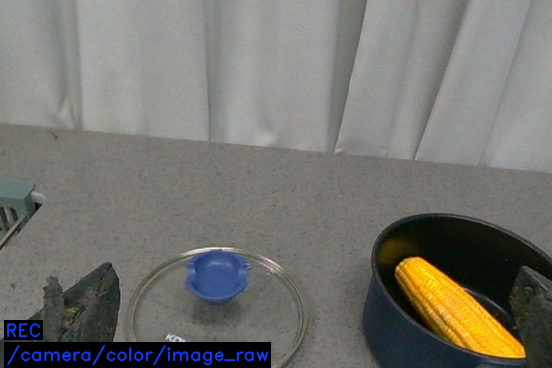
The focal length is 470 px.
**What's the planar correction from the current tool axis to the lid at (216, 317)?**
5.9 centimeters to the left and 25.7 centimeters down, roughly.

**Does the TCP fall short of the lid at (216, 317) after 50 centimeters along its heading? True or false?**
false

